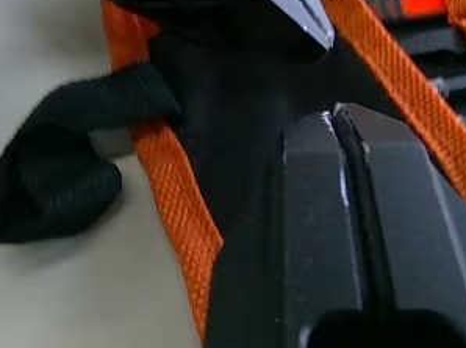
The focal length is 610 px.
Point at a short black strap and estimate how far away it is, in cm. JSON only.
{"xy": [53, 186], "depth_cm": 12.8}
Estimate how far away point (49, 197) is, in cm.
12.6
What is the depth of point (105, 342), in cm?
11.0
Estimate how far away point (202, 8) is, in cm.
12.8
